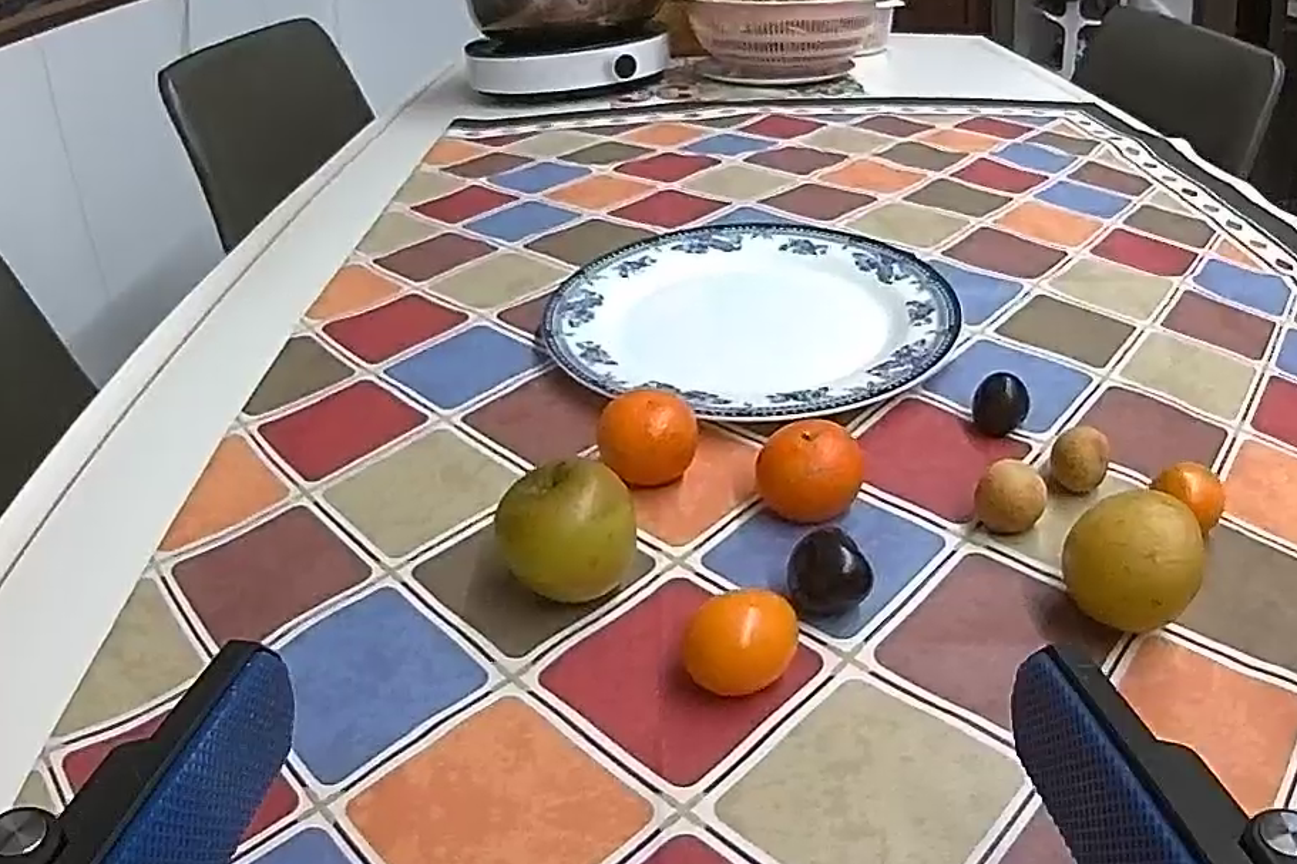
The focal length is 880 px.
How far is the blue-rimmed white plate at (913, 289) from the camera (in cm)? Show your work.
Physical size ≈ 21.8 cm
Edge pixels: (538, 331), (962, 313)
Size in pixels = √((962 − 538)² + (331 − 313)²) = 424 px
Depth = focal length × physical size ÷ size in pixels = 880 × 21.8 ÷ 424 = 45.2 cm
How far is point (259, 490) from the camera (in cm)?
36.7
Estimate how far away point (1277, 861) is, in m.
0.06
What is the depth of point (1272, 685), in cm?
22.9
